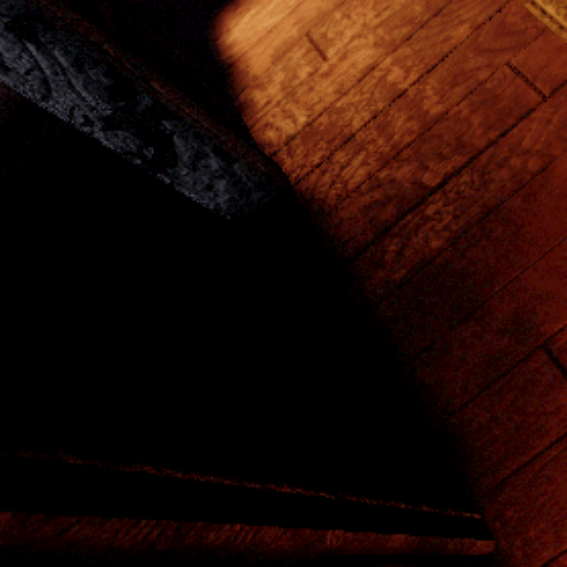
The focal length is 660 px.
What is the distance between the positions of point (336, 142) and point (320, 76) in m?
0.42

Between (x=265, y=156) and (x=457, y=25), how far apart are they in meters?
1.00

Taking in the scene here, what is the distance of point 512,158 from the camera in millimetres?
2267

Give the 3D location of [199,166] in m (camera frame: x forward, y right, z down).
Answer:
(2.67, -0.32, -0.48)

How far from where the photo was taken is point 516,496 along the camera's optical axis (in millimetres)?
1917

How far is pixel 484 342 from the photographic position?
2.12m

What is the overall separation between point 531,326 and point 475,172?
63cm

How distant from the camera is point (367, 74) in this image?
2841 millimetres

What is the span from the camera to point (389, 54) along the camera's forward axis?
280 centimetres

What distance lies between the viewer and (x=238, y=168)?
274 cm

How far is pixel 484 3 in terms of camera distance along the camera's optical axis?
258 cm

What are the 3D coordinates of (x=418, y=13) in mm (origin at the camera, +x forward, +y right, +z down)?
(2782, 612, -1223)

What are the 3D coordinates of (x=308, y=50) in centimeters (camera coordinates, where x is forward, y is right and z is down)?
(313, 13, -116)

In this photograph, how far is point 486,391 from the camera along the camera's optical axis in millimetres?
2065

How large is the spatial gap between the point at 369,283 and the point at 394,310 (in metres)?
0.16

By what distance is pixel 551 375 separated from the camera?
1955 millimetres
